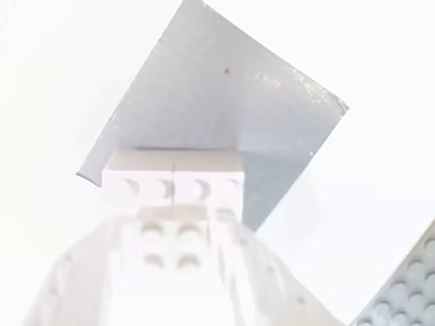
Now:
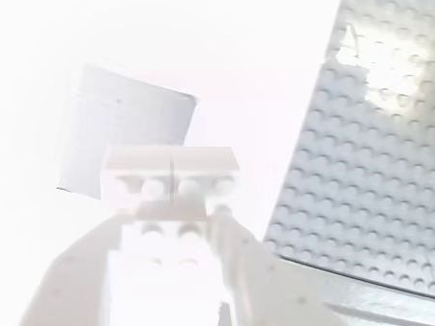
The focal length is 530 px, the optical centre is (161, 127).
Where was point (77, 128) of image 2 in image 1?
[136, 94]
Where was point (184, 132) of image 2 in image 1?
[313, 150]
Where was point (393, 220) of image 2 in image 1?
out of view
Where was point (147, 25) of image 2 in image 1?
out of view
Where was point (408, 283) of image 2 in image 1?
out of view
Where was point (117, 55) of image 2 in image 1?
out of view
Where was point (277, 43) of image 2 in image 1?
out of view
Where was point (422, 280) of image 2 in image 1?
out of view
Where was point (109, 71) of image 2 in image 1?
[225, 19]
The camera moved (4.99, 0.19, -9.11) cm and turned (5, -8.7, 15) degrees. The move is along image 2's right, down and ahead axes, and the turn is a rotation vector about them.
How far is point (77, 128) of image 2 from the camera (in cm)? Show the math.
In image 1: (136, 94)
Lens distortion: small
Corrected for the turn = (136, 94) rotated by (-5, 8.7, -15) degrees = (214, 137)
Disparity in x = 214 - 77 = 137 px
Pixels from centre = 214 - 161 = 53 px
Depth = (focal length * move right - pixels from centre * move ahead) / disparity = (530 * 4.99 - 53 * (-9.11)) / 137 = (2644.7 - (-482.83)) / 137 = 3127.53 / 137 = 22.8 cm
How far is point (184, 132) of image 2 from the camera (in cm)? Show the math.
In image 1: (313, 150)
Lens distortion: too large to triangulate
Depth by eye ≈ 21.2 cm
